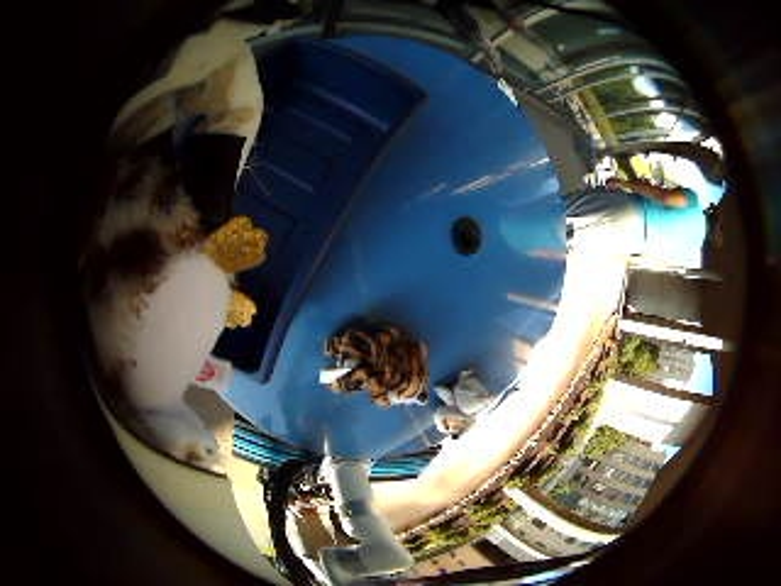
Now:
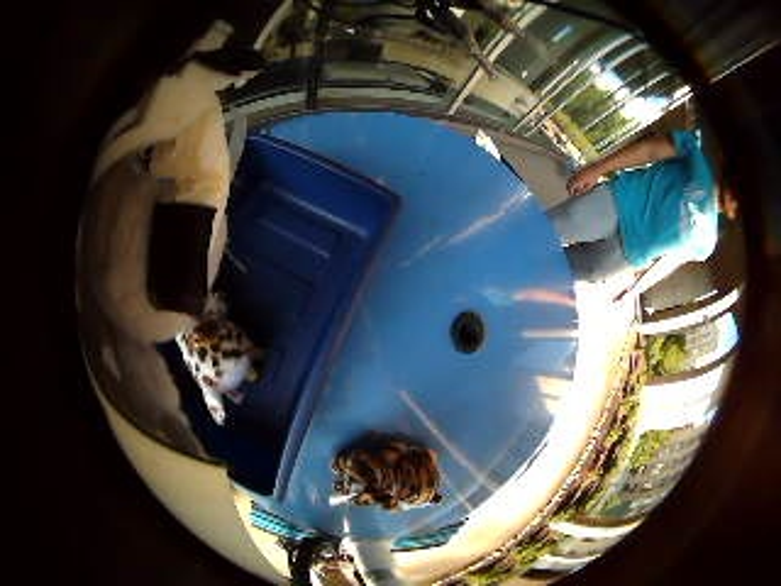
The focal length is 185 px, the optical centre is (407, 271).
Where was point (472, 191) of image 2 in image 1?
[486, 123]
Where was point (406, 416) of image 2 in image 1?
[397, 305]
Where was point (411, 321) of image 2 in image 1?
[416, 213]
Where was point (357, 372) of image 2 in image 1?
[362, 249]
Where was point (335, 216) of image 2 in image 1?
[359, 111]
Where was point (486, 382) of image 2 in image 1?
[475, 291]
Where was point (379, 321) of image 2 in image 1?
[388, 206]
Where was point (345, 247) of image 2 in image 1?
[364, 138]
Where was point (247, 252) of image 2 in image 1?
[271, 133]
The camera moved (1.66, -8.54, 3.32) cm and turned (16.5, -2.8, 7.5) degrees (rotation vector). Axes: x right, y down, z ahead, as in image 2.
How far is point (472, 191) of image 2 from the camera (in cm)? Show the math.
Match in image 1: (486, 123)
Lens distortion: too large to triangulate
Depth ~ 40.7 cm
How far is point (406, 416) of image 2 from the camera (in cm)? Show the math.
Match in image 1: (397, 305)
Lens distortion: too large to triangulate
Depth ~ 23.8 cm
